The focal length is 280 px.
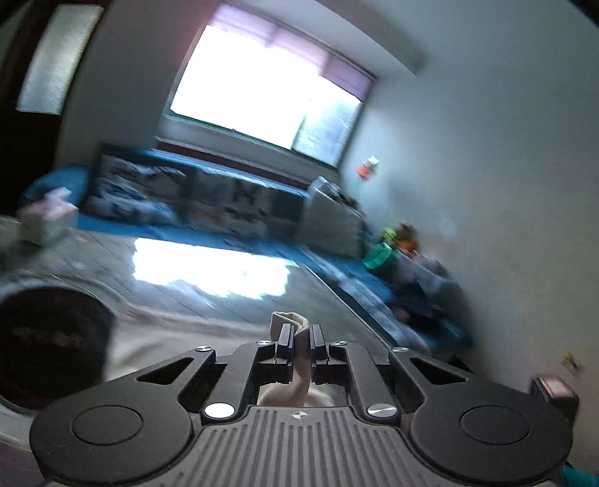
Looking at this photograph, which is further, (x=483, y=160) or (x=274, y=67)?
(x=274, y=67)

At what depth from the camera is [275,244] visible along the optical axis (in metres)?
2.008

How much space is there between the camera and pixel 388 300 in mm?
1607

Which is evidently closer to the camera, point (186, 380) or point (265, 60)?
point (186, 380)

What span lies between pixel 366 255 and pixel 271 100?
1.884 m

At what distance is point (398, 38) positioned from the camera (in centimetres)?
204.8

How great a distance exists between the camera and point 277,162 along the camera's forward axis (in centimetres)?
279.6

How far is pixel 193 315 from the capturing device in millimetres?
411

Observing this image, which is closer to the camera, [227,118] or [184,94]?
[184,94]

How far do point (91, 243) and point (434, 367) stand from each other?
61.0 cm

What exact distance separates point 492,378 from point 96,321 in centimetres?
215.3

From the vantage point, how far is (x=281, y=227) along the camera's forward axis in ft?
7.292

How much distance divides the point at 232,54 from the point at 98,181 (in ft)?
6.101

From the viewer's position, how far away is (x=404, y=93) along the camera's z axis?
244.7cm

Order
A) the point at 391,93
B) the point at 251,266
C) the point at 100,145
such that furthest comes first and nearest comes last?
the point at 391,93 → the point at 100,145 → the point at 251,266

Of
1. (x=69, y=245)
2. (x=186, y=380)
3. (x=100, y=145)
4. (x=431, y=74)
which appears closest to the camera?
(x=186, y=380)

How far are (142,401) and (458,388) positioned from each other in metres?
0.086

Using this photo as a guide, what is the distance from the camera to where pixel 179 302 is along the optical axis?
42.7 centimetres

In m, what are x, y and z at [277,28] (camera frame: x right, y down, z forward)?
(-0.244, -2.472, 2.145)

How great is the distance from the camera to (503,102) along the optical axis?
154.8 centimetres

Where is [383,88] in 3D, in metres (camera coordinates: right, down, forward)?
(0.968, -2.059, 2.709)

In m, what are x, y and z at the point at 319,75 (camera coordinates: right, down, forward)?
(0.202, -2.105, 2.594)

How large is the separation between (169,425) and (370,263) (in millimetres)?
2227
